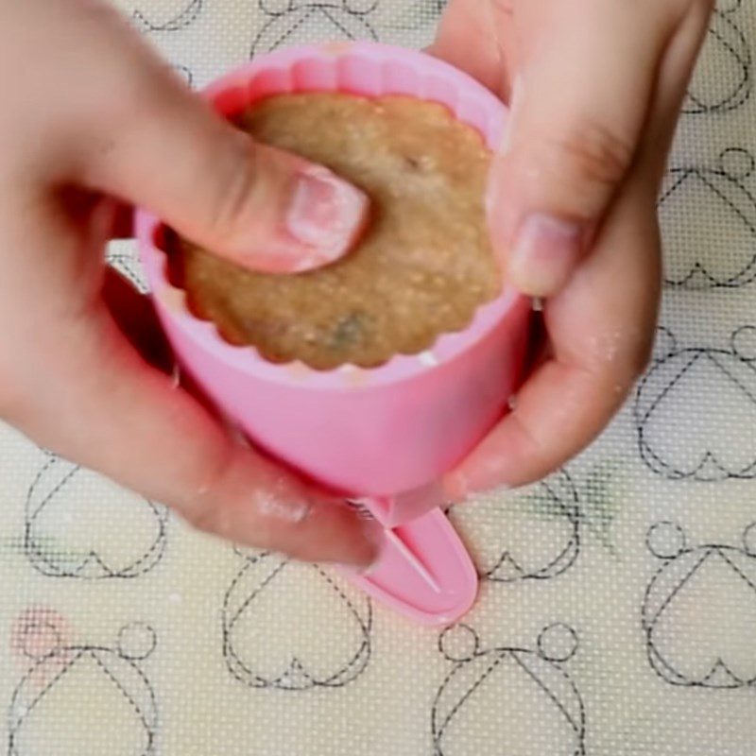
Looking through the camera, the mooncake dough at (394, 249) is about 37.4 cm away.
A grasp on the mooncake dough at (394, 249) requires a jaw opening of about 5.8 cm.
